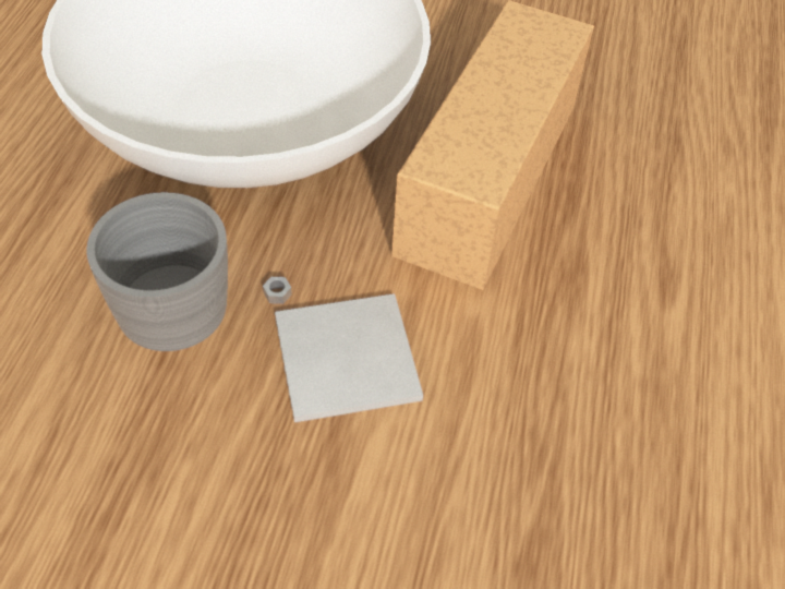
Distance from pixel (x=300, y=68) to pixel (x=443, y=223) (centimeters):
13.9 cm
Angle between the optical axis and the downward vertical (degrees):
38°
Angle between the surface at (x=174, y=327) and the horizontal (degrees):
84°
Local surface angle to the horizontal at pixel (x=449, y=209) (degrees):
90°
